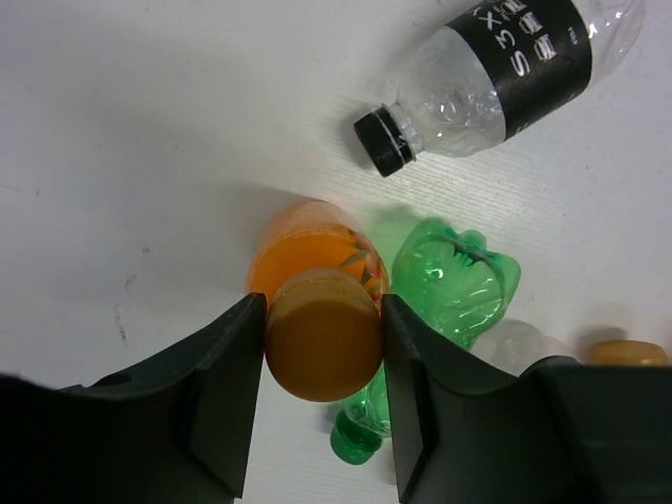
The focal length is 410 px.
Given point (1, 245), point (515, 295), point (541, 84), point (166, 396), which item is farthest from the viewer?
point (515, 295)

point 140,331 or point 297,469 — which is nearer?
point 140,331

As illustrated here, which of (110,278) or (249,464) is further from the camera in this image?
(249,464)

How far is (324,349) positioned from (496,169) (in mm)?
167

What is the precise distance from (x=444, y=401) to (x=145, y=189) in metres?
0.208

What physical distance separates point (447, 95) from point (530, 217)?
0.352 feet

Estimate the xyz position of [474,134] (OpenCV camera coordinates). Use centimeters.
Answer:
(6.2, -5.6, 18.8)

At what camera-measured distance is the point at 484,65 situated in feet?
0.554

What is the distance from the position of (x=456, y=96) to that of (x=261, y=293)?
11.8cm

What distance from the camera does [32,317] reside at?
0.755 feet

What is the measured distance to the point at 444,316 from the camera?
0.193m

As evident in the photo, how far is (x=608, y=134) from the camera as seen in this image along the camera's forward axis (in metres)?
0.238

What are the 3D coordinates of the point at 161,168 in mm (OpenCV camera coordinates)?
(-94, -47, 216)

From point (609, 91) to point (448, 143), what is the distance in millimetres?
116

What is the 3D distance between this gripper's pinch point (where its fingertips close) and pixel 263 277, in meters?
0.028

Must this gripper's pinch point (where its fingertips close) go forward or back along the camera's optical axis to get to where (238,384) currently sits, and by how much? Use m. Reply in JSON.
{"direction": "back", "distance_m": 0.041}

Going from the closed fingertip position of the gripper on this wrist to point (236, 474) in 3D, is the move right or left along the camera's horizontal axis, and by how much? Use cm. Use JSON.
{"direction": "left", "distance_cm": 2.1}

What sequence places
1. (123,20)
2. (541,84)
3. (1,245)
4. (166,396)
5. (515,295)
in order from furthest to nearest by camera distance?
(515,295) → (1,245) → (123,20) → (541,84) → (166,396)

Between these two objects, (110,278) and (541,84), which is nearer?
(541,84)

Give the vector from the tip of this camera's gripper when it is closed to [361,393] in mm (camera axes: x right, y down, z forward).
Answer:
(18, 58, 75)

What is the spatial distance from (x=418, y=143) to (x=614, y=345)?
0.635 ft

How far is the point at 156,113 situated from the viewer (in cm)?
20.8

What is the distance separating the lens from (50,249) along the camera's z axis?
221mm

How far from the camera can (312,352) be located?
124 millimetres

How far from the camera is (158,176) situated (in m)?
0.217

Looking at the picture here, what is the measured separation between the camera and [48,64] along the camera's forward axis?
19.7cm

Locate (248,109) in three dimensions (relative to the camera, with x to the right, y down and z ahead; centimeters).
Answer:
(-4.7, -7.7, 21.3)
